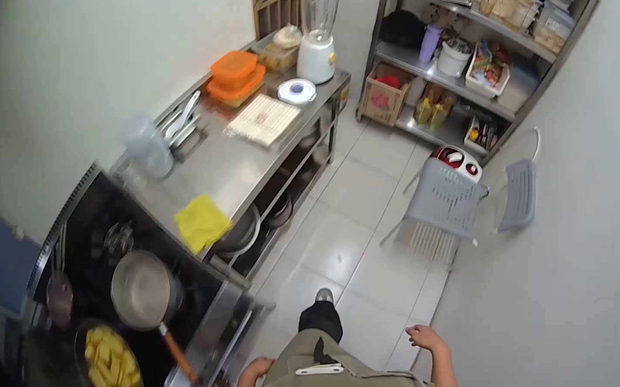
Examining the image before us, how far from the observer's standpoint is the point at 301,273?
4.653ft

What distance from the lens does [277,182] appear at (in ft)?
3.844

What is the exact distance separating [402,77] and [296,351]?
160.8 cm

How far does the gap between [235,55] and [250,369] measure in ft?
3.479

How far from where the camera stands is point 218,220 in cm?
74.4

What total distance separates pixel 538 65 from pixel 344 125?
1423 millimetres

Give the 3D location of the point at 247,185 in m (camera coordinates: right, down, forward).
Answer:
(-0.212, -0.023, 0.882)

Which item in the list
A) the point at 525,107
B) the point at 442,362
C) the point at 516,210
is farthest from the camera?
the point at 525,107

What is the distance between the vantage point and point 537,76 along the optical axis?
0.938 metres

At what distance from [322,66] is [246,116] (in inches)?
14.71

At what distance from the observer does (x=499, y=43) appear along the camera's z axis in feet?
3.395

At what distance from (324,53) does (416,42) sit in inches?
56.06

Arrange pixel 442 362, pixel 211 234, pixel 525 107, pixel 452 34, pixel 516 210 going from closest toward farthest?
pixel 442 362 → pixel 211 234 → pixel 516 210 → pixel 525 107 → pixel 452 34

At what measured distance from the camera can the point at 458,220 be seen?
109.6cm

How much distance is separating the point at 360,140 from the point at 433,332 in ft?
4.913

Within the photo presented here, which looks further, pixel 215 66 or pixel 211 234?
pixel 215 66

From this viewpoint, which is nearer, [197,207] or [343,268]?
[197,207]

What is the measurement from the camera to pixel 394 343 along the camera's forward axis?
1189 mm

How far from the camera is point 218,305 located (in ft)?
2.059

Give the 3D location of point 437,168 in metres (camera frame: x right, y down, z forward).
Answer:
(0.651, -0.123, 1.244)

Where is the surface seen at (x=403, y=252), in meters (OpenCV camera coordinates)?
(0.542, 0.361, 1.477)

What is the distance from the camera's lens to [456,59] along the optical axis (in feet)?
3.881

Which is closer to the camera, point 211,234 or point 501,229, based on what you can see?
point 211,234
